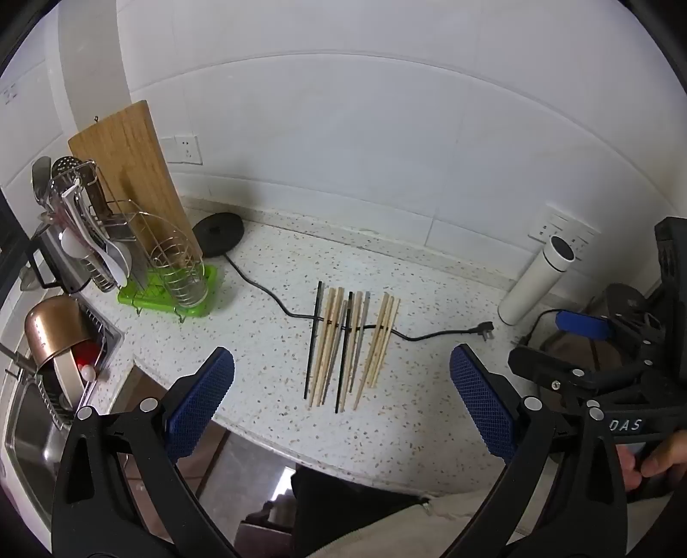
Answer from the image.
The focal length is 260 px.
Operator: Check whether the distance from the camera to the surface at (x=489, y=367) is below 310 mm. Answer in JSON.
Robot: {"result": false}
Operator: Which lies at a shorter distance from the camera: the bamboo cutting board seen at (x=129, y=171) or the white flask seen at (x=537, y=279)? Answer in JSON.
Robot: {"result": "bamboo cutting board"}
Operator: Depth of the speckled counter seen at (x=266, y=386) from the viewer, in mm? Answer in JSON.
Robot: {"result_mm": 426}
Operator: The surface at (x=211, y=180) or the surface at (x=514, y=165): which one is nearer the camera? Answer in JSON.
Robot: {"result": "surface at (x=514, y=165)"}
